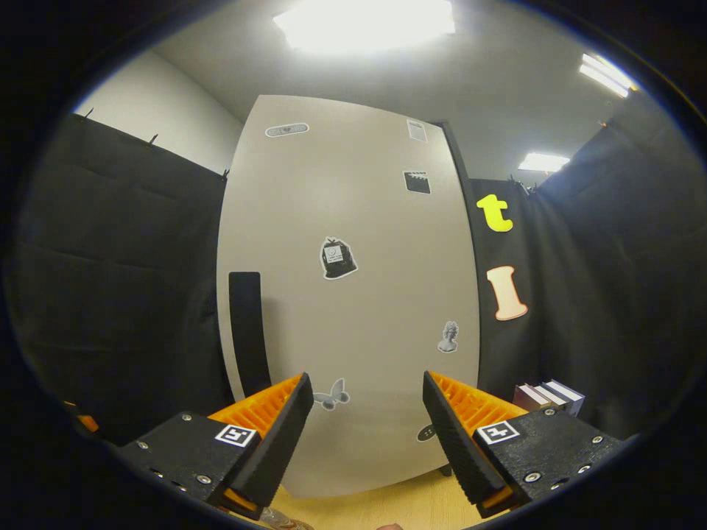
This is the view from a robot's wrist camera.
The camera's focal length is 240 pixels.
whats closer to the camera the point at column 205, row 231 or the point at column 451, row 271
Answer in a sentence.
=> Weighing the point at column 205, row 231 against the point at column 451, row 271 for camera distance, the nearer is the point at column 451, row 271.
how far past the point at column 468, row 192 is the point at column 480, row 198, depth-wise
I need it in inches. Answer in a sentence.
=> From the camera, the point at column 480, row 198 is more distant than the point at column 468, row 192 by 33.9 inches.
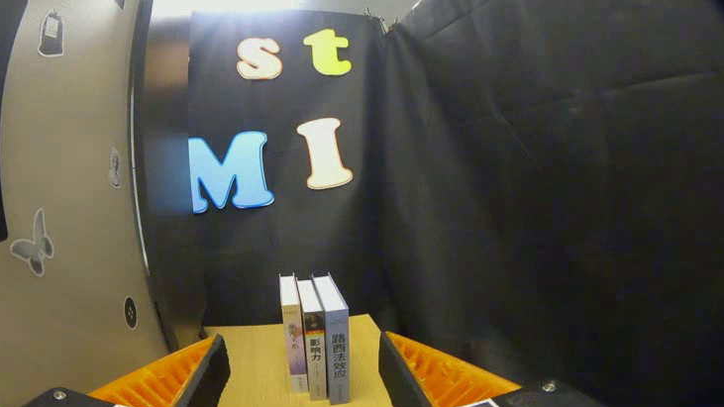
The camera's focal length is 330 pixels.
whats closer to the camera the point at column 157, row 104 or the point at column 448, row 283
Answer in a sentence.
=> Weighing the point at column 157, row 104 against the point at column 448, row 283 for camera distance, the nearer is the point at column 157, row 104.
